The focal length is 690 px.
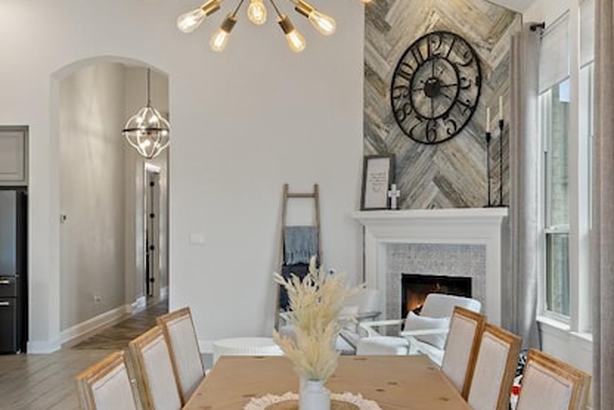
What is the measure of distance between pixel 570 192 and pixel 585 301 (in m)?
0.74

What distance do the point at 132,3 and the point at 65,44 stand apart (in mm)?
790

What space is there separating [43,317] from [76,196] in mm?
1582

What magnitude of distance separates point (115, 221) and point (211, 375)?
7.62m

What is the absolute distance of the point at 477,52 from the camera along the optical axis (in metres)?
5.87

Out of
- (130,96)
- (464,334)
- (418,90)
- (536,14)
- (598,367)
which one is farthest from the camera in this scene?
(130,96)

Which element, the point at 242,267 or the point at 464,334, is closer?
the point at 464,334

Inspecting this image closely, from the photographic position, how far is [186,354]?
8.69 feet

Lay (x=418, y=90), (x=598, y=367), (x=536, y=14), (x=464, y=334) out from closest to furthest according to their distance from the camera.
(x=464, y=334)
(x=598, y=367)
(x=536, y=14)
(x=418, y=90)

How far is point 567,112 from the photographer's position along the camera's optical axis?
4.82m

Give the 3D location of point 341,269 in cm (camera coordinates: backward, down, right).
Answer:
(-681, 64, 35)

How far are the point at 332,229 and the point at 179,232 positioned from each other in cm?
154

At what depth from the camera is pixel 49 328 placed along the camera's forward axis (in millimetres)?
6977

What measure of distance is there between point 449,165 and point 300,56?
6.38ft

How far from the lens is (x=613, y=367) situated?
359cm

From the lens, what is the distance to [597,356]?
373cm

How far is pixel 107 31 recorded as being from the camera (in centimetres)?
701

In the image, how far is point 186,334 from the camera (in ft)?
8.91

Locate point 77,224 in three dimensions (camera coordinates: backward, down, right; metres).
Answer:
(-8.05, 0.23, -2.67)

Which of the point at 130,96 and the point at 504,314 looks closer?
the point at 504,314

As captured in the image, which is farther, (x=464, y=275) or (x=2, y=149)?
(x=2, y=149)

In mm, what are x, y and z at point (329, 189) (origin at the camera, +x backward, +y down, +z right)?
(-6870, -154, 231)

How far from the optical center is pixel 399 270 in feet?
21.2
